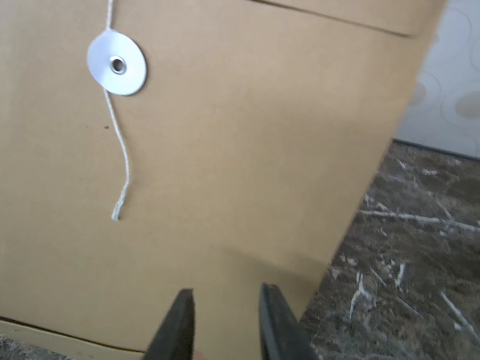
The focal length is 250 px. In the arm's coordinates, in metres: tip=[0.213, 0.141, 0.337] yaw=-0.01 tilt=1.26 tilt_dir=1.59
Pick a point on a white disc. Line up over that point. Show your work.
White disc: pixel (115, 57)
Where the gripper would land: (243, 358)
Offset right in the picture ≈ -0.044 m
Offset up in the picture ≈ 0.071 m
Picture right, in the arm's axes = (cos(yaw), sin(yaw)) = (cos(-0.01), sin(-0.01)) = (1.000, -0.010)
Picture up, in the arm's axes = (-sin(yaw), cos(yaw)) = (0.010, 1.000)
Move = offset right × picture right + offset up × picture up = -0.044 × (1.000, -0.010) + 0.071 × (0.010, 1.000) = (-0.043, 0.071) m
Target = tip + move = (0.213, 0.141) + (-0.043, 0.071) = (0.170, 0.212) m
Length of the move = √((-0.043)² + 0.071²) = 0.083 m
Lined up already (within 0.02 m)? 0.083 ≥ 0.02, so no
